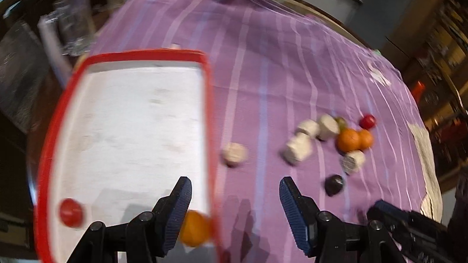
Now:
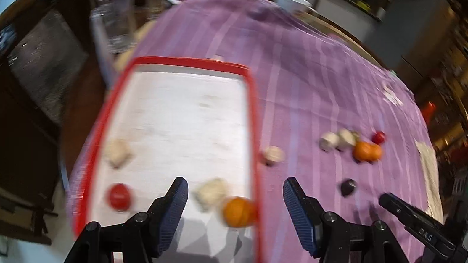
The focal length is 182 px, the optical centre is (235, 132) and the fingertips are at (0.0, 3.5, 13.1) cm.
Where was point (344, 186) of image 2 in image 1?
[329, 183]
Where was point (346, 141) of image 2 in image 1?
[328, 129]
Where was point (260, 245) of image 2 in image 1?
out of view
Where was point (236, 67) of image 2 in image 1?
[191, 53]
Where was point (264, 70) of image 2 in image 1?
[227, 54]
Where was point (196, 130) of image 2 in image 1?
[146, 131]
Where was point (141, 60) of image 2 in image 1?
[92, 59]
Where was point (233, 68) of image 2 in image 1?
[188, 55]
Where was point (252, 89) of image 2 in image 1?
[209, 77]
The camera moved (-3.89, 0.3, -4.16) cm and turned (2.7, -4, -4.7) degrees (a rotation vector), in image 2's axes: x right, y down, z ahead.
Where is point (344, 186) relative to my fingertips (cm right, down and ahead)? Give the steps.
Same point in image 1: (329, 183)
Lens distortion: too large to triangulate
Depth ≈ 22.8 cm
Right of the camera ≈ 16.1 cm
Down from the camera ≈ 8.0 cm
From the fingertips = (right, down, depth) - fingertips = (16.1, 8.0, 22.8) - (0.0, 3.5, 13.1) = (16.1, 4.5, 9.7) cm
Is that point where the fingertips would close? no
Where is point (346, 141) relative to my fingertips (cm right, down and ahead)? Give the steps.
Same point in image 1: (328, 129)
Lens distortion: too large to triangulate
Depth ≈ 25.6 cm
Right of the camera ≈ 17.9 cm
Down from the camera ≈ 1.4 cm
From the fingertips = (right, down, depth) - fingertips = (17.9, 1.4, 25.6) - (0.0, 3.5, 13.1) = (17.9, -2.1, 12.5) cm
Is that point where the fingertips would close? no
